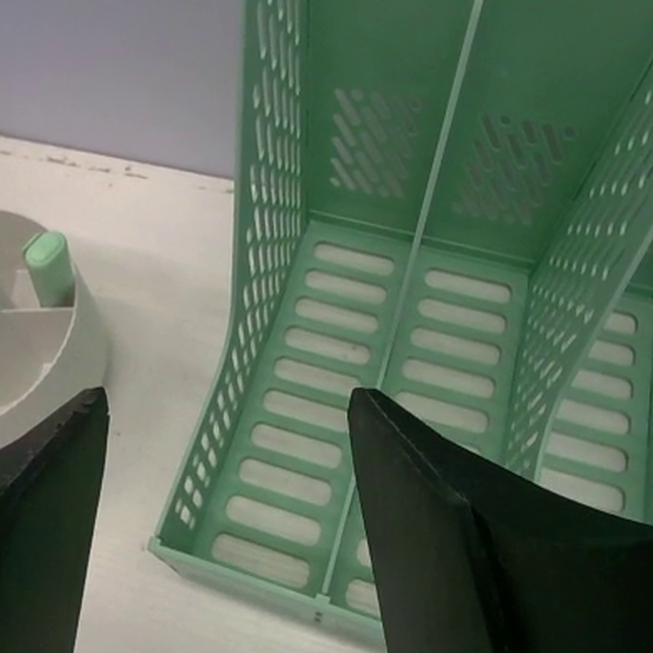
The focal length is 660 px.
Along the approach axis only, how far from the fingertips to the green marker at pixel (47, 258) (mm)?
151 mm more.

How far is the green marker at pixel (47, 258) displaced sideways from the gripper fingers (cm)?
That's 8.9 cm left.

